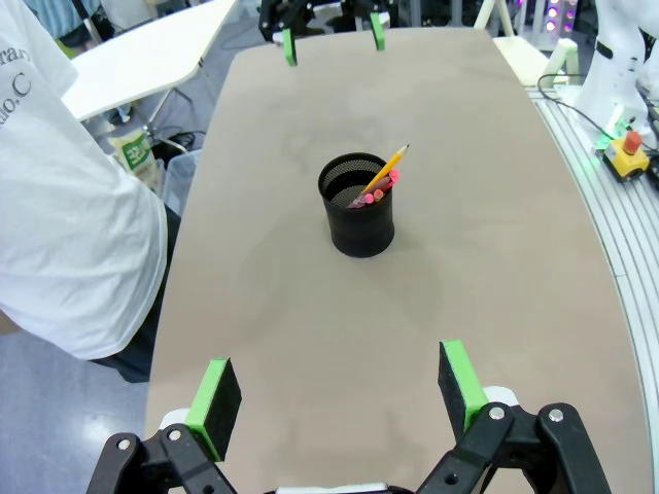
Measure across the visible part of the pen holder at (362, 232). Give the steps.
Real size ≈ 12.5 cm
Edges: (346, 154), (371, 255)
Size in the image = √((371 − 346)² + (255 − 154)²) = 104 px
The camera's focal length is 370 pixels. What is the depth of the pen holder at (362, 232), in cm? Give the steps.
Depth = focal length × real size / size in the image = 370 × 12.5 / 104 = 44.5 cm
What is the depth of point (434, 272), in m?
0.437
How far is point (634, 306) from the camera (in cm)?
48.4
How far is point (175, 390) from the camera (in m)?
0.409
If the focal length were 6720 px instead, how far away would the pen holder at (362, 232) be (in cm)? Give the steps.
Depth = focal length × real size / size in the image = 6720 × 12.5 / 104 = 807.7 cm
